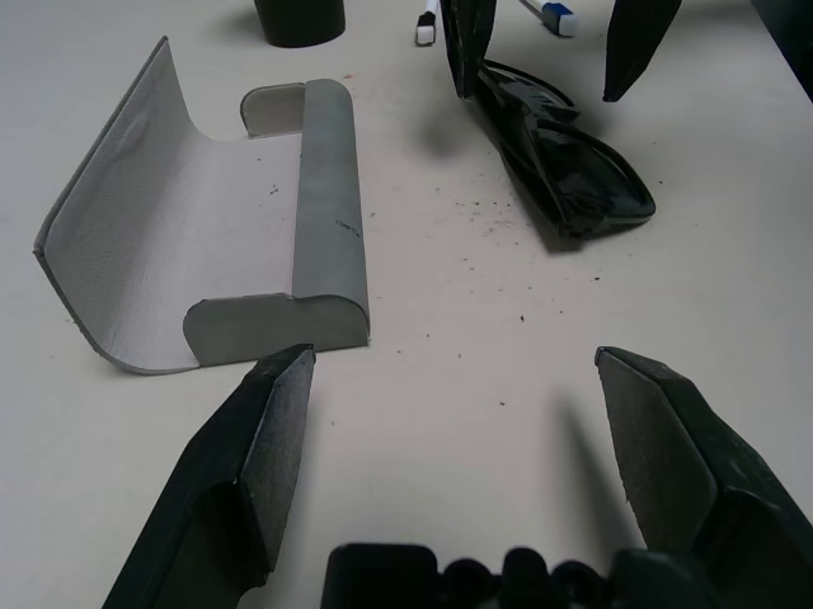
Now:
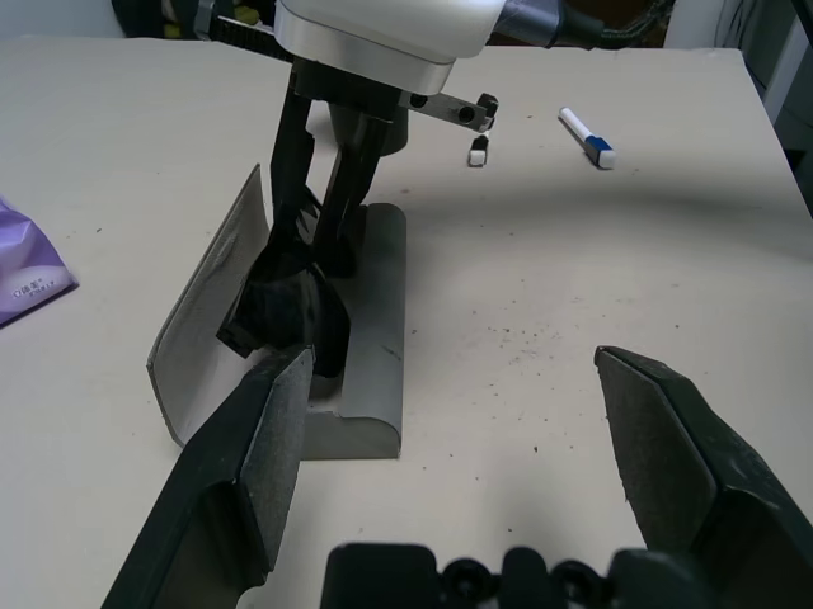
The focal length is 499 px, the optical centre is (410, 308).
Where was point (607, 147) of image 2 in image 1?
[567, 11]
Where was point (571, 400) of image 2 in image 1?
[555, 265]
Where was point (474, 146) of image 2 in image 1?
[420, 23]
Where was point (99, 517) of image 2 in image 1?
[14, 449]
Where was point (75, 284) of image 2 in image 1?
out of view
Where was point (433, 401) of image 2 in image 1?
[402, 282]
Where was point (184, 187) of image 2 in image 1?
[89, 92]
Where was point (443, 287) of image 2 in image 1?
[401, 167]
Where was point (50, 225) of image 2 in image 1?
out of view
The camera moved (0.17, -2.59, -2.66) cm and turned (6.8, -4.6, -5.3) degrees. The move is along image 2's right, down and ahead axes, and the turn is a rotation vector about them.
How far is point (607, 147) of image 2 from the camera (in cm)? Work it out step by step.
In image 1: (567, 11)
Lens distortion: small
Corrected for the turn = (567, 11) rotated by (-6.8, 4.6, 5.3) degrees = (625, 95)
Parallax in y = 95 - 147 = -52 px
Pixels from centre = 95 - 308 = -213 px
Depth = (focal length * move down - pixels from centre * move ahead) / parallax = (499 * (-2.59) - (-213) * (-2.66)) / (-52) = (-1292.41 - 566.58) / (-52) = -1858.99 / (-52) = 35.7 cm
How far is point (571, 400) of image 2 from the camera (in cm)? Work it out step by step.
In image 1: (555, 265)
Lens distortion: small
Corrected for the turn = (555, 265) rotated by (-6.8, 4.6, 5.3) degrees = (600, 340)
Parallax in y = 340 - 400 = -60 px
Pixels from centre = 340 - 308 = 32 px
Depth = (focal length * move down - pixels from centre * move ahead) / parallax = (499 * (-2.59) - 32 * (-2.66)) / (-60) = (-1292.41 - (-85.12)) / (-60) = -1207.29 / (-60) = 20.1 cm
